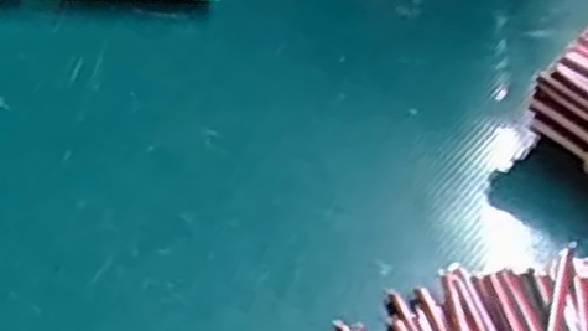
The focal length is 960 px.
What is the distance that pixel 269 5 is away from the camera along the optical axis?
33.2 cm

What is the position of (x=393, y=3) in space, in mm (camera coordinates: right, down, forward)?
(34, -57, 339)

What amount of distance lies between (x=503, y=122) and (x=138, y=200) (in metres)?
0.114

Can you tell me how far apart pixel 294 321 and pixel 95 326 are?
50 millimetres

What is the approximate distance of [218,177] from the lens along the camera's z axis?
27.5 centimetres

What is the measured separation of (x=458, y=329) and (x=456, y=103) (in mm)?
86

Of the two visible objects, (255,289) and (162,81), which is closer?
(255,289)

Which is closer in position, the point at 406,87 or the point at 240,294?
the point at 240,294

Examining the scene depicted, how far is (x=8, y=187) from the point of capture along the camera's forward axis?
25.9cm

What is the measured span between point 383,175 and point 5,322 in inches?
4.56

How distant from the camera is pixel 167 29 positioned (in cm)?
31.9

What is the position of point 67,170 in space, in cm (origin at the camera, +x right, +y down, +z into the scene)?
(-6.5, 0.2, 27.0)

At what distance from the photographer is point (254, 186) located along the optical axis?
0.274m

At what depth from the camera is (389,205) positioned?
0.278 m

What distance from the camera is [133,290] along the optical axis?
0.245 metres

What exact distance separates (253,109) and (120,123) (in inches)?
1.63

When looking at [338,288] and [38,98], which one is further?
[38,98]

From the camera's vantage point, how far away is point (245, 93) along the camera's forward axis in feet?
0.983

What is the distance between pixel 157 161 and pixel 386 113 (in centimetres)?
7.4

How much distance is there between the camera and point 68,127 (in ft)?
0.925

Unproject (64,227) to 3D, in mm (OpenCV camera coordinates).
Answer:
(-61, 17, 253)
